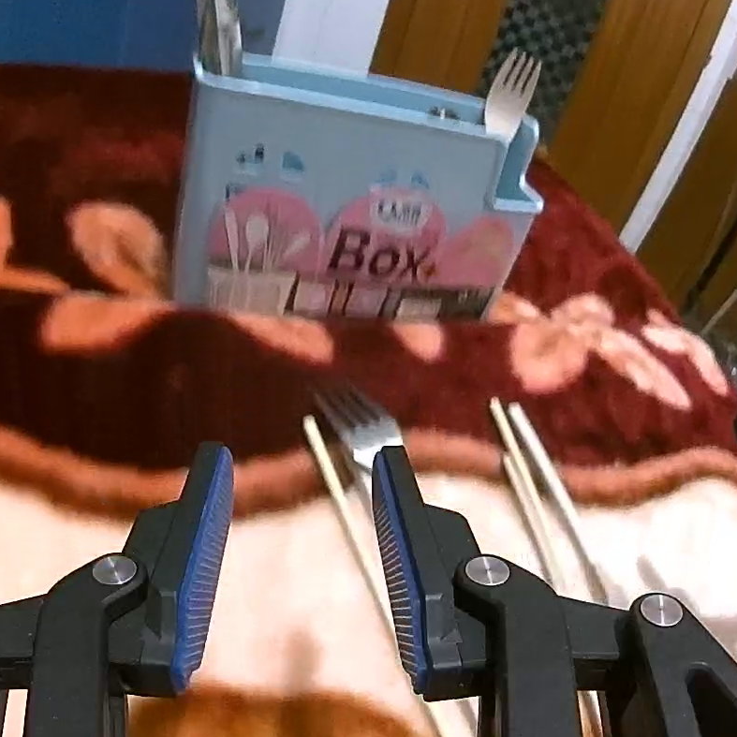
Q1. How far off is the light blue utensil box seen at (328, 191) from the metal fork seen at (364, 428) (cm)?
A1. 10.4 cm

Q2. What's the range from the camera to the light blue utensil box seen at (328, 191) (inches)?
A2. 10.0 in

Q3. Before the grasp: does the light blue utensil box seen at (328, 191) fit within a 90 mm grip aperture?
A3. No

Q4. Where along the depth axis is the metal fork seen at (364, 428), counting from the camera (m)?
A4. 0.228 m

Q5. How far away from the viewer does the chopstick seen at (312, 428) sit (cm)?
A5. 23.0 cm

